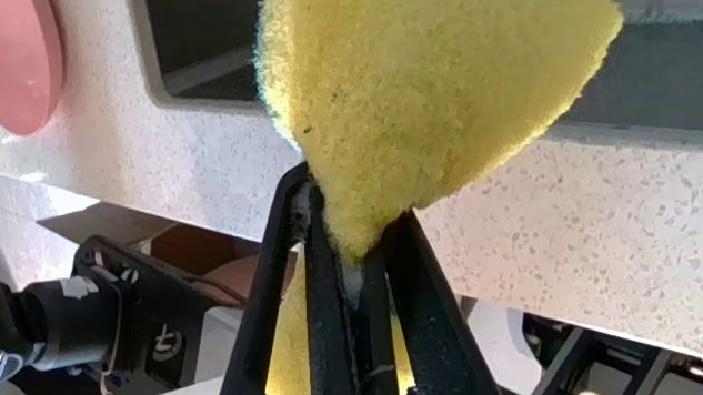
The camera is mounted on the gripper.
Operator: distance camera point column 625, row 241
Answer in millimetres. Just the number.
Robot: 357
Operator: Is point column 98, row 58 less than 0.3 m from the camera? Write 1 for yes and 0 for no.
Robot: 0
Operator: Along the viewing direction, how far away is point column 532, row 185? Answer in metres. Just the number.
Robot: 0.377
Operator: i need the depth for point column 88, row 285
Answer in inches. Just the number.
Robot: 28.1
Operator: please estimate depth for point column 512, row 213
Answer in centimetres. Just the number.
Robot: 39.1
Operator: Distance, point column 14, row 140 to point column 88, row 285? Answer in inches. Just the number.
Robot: 8.2
